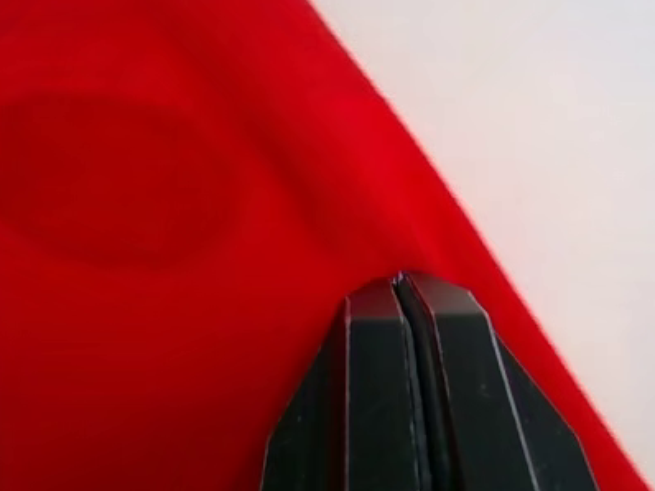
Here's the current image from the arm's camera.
Distance from pixel [394, 406] to pixel [153, 211] (cm)? -> Around 6cm, point to point.
depth check: pixel [109, 290] vs pixel [394, 406], which is farther -> Pixel [109, 290] is more distant.
Pixel [310, 91] — depth (cm)? -> Maybe 12cm.
Report the depth value at pixel [40, 243]. Measure in cm. -> It's roughly 10cm from the lens.
how far between pixel [310, 91] and pixel [40, 243]
Measure in cm. -> Estimated: 5cm.
If I drew a straight line from pixel [209, 193] to pixel [293, 37], how long would it be (cm)? -> Around 4cm.
Range to pixel [293, 37] (cm)? -> Approximately 12cm.
how far away is pixel [153, 211] from the camera in this shot
Measure in cm. -> About 11cm.
